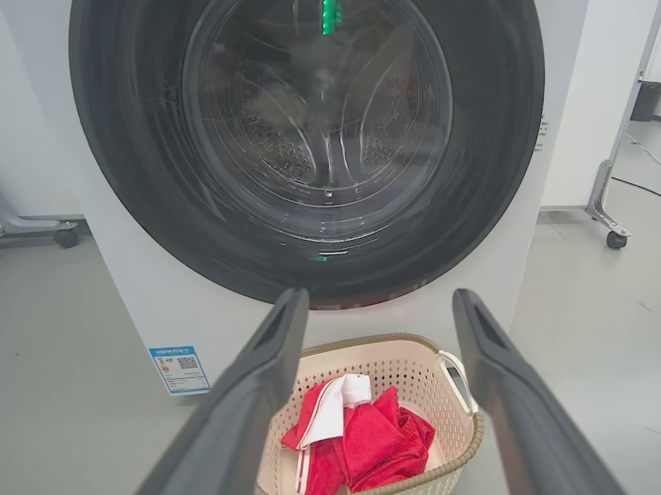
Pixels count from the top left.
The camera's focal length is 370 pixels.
Prompt: Relative to the spot at pixel <91, 17>, how far back does the spot at pixel <7, 470> sit? Answer in centimeters. Roughly is fine.
Response: 22

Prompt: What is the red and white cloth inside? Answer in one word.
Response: Basket

Prompt: Would the door seen at <312, 126> be more than 19 cm from the camera in this shot? Reply YES or NO.
Response: YES

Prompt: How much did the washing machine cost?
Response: Can't tell from the photo

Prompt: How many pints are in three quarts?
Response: Six pints

Prompt: quick q: the basket seen at <387, 353> under 140 cm from the cam? Reply YES or NO.
Response: YES

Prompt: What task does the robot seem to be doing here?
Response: Loading or unloading laundry

